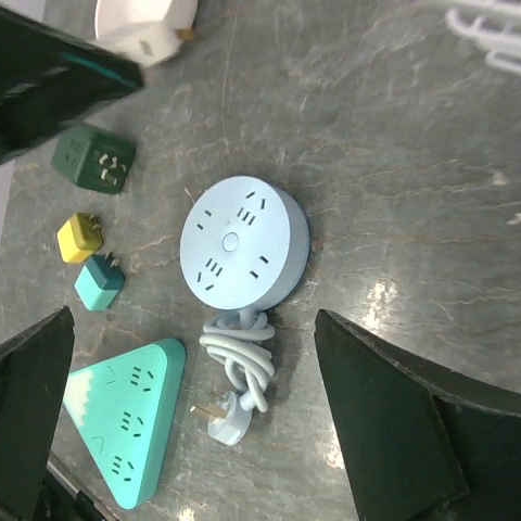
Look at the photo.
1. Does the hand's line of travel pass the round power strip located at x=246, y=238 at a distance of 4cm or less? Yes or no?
no
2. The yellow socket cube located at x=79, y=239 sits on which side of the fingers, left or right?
Compared with the jaws, the yellow socket cube located at x=79, y=239 is off to the left.
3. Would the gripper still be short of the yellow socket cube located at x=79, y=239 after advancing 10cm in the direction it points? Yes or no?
yes
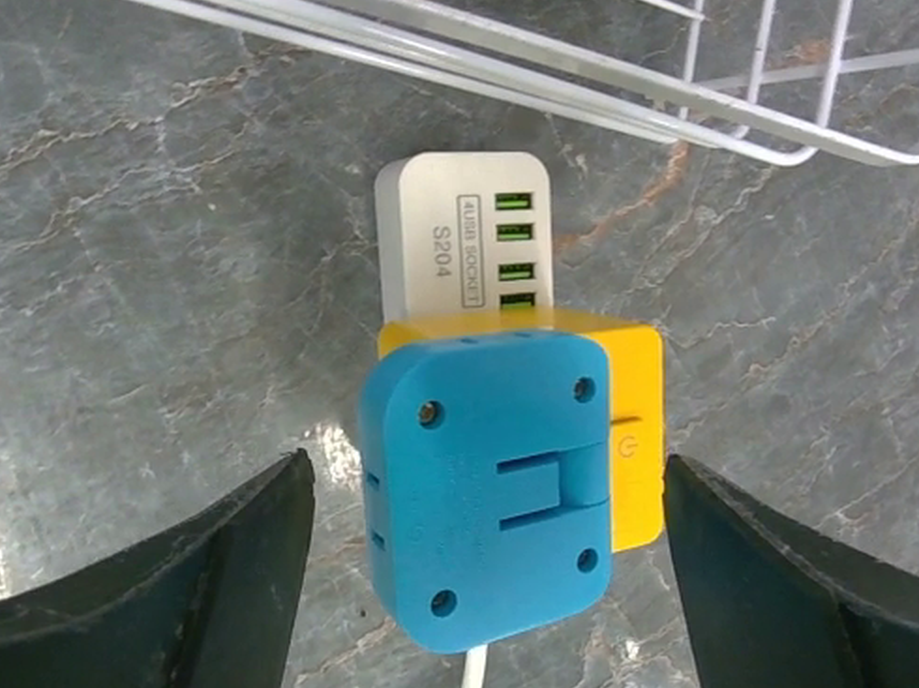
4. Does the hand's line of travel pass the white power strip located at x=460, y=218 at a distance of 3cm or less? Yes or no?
yes
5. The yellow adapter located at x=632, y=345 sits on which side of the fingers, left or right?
Compared with the jaws, the yellow adapter located at x=632, y=345 is off to the right.
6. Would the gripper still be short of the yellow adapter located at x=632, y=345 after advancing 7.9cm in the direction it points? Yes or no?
no
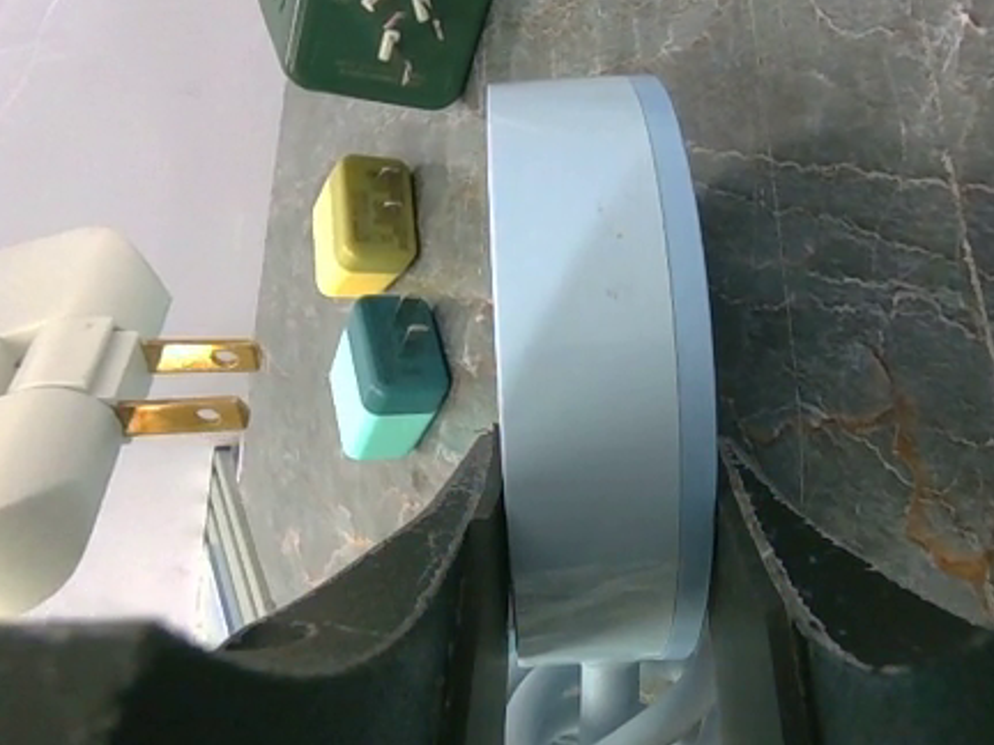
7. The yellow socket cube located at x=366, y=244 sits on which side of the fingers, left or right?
Compared with the jaws, the yellow socket cube located at x=366, y=244 is off to the left.
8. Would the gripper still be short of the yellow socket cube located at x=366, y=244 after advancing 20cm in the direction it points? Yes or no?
no
